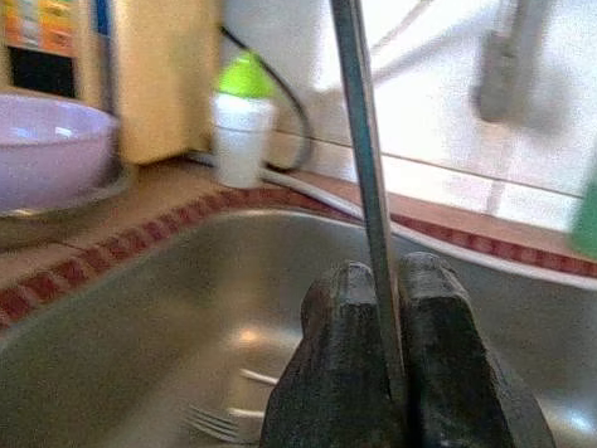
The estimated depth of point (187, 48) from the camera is 46 cm.
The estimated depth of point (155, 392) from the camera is 39 cm.
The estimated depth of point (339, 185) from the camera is 52 cm.
